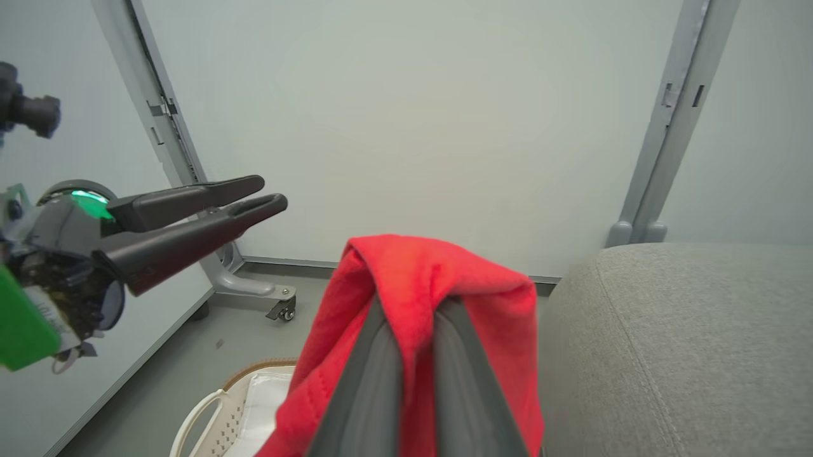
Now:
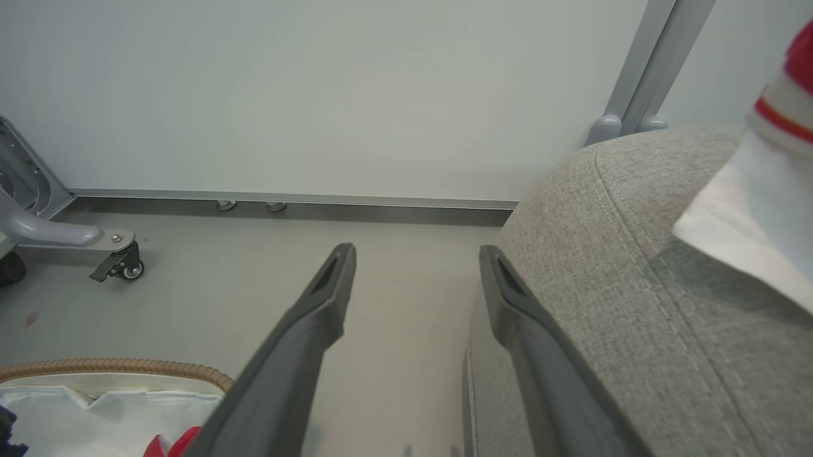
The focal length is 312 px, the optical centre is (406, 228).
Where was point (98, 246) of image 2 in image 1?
[272, 296]
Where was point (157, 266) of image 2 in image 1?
[302, 312]
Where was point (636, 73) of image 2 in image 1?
[637, 195]
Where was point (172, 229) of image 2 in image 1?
[307, 287]
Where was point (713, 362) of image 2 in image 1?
[626, 332]
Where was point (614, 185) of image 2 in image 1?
[601, 271]
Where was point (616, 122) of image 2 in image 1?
[628, 226]
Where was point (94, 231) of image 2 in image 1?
[270, 286]
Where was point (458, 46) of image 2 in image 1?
[518, 181]
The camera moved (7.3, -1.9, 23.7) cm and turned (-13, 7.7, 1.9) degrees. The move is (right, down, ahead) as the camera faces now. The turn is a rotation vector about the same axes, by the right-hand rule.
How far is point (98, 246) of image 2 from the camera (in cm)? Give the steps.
Match in image 1: (272, 296)
Lens distortion: too large to triangulate
Estimated depth ≈ 47.0 cm
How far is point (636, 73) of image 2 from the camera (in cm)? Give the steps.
Match in image 1: (637, 195)
Lens distortion: small
Without the rotation = (637, 195) rotated by (13, -7.7, -1.9) degrees = (585, 120)
Disparity in x = 585 - 636 = -51 px
Pixels from centre = 585 - 406 = 179 px
Depth = (focal length · move right - pixels from centre · move ahead) / disparity = (312 · 7.3 - 179 · 23.7) / (-51) = (2277.6 - 4242.3) / (-51) = -1964.7 / (-51) = 38.5 cm
